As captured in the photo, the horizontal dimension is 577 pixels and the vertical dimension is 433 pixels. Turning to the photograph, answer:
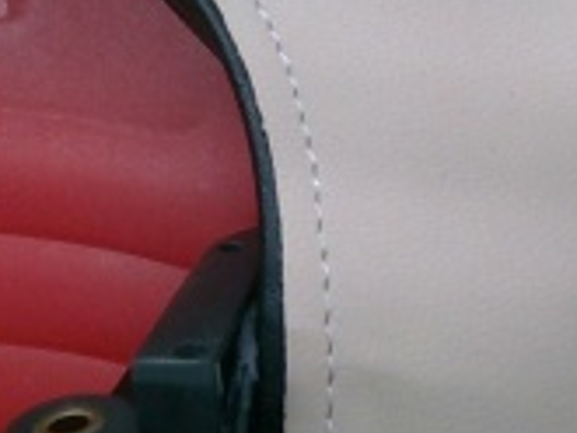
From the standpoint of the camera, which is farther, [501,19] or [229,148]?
[229,148]

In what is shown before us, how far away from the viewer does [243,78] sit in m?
0.069

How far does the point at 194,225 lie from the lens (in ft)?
0.374

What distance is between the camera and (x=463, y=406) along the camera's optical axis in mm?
64

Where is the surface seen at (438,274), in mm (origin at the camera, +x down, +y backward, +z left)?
(5, -65, -13)

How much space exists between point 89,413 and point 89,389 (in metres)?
0.058

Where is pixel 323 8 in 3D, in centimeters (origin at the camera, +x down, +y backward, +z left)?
(-1.8, -6.8, -0.3)

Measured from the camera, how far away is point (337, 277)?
6.6 cm

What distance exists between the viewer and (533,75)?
0.065 metres

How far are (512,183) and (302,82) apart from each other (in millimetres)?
20

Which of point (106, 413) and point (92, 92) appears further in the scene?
point (92, 92)

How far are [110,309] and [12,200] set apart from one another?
2.1 centimetres

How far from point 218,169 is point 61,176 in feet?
0.076

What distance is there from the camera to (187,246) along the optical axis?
0.115 m

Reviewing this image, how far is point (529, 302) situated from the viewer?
0.064m

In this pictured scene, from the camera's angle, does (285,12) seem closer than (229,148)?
Yes

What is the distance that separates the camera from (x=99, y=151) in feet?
0.377

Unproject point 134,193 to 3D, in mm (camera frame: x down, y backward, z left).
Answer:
(-3, -115, 21)

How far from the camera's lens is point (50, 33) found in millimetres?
113

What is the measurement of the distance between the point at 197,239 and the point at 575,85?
65mm
